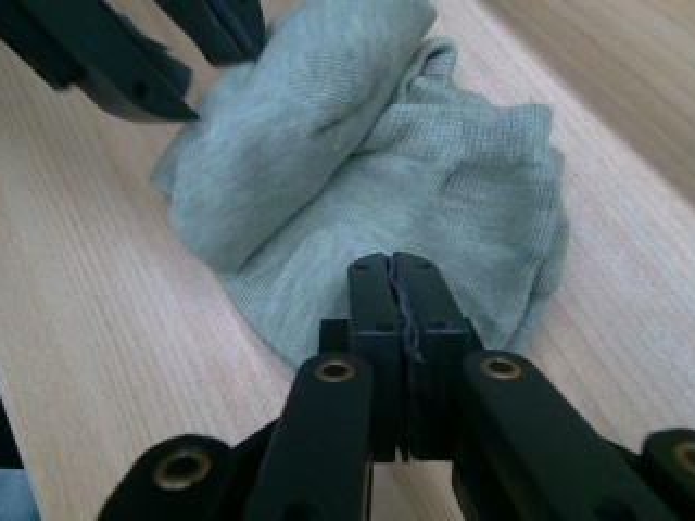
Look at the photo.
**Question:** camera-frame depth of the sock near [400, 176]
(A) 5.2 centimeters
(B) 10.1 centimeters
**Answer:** B

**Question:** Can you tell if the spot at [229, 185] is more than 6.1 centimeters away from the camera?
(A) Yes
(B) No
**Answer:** A

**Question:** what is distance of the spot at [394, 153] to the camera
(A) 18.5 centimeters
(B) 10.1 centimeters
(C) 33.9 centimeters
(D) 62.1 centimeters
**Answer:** B

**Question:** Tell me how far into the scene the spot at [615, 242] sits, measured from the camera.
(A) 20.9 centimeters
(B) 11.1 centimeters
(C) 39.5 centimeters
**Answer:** B

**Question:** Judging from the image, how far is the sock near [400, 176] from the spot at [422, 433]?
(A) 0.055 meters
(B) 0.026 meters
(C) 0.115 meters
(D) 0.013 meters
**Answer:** A

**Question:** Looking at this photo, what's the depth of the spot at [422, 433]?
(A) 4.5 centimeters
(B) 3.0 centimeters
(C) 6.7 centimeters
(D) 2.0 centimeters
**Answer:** C

